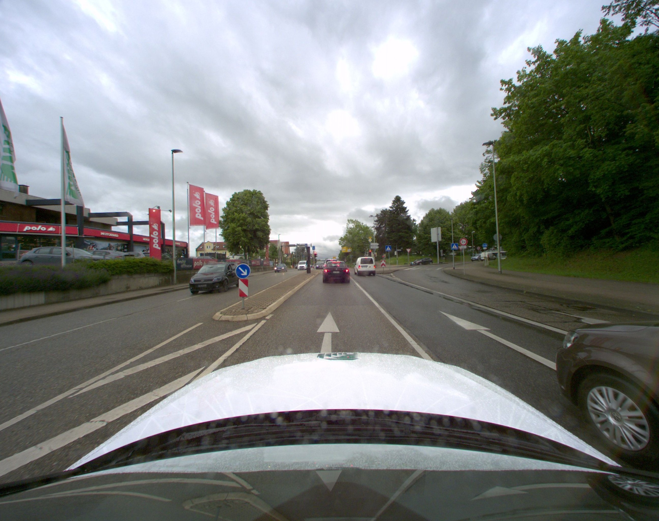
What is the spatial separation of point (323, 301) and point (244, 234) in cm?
4596

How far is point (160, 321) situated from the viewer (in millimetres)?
6435

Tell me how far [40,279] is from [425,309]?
14928 millimetres

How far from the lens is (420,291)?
11452 millimetres

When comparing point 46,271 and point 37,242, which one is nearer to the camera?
point 46,271

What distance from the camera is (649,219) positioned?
45.5 feet

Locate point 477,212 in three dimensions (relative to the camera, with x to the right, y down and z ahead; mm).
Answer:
(21102, -6815, 36226)

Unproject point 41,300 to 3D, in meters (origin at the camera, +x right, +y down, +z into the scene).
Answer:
(-12.20, 1.71, 10.28)

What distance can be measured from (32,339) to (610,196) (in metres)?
26.2

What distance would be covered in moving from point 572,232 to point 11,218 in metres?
54.3

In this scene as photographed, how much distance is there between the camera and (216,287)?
13298mm

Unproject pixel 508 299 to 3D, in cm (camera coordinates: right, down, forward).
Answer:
(645, 147, 913)

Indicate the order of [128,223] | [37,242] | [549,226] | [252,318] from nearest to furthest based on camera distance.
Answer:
[252,318], [549,226], [37,242], [128,223]

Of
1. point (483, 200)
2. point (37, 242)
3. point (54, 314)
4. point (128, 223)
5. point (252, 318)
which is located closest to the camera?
point (252, 318)

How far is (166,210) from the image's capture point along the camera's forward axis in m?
19.6

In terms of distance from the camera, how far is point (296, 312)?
7.14 meters

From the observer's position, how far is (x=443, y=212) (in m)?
68.6

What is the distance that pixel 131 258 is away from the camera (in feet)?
51.6

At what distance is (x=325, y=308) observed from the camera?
25.4ft

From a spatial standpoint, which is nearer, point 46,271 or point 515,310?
point 515,310

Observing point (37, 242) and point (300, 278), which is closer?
point (300, 278)

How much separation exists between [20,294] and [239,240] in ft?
135

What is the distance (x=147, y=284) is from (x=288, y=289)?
1119 cm
